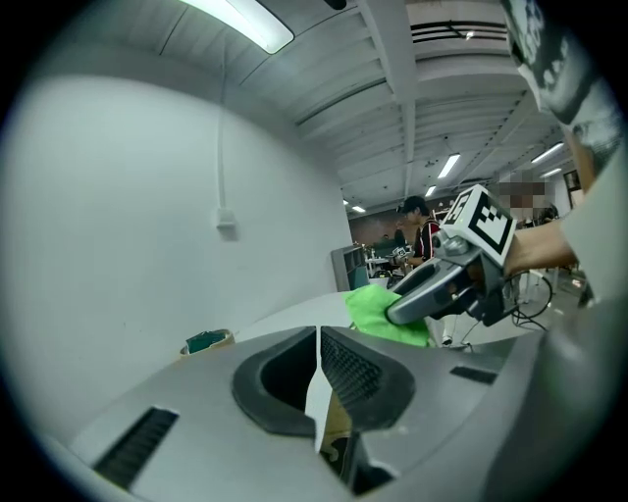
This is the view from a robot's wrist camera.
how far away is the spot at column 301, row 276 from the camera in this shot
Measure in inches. Depth: 46.0in.
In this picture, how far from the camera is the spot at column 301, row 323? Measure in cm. Roughly 68.7cm.
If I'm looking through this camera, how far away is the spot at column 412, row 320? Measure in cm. About 14.4cm.
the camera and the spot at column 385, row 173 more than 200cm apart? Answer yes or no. Yes.
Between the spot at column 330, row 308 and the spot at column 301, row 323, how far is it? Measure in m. Estimated: 0.193m.
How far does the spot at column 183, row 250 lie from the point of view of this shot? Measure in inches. Somewhere near 20.3in.
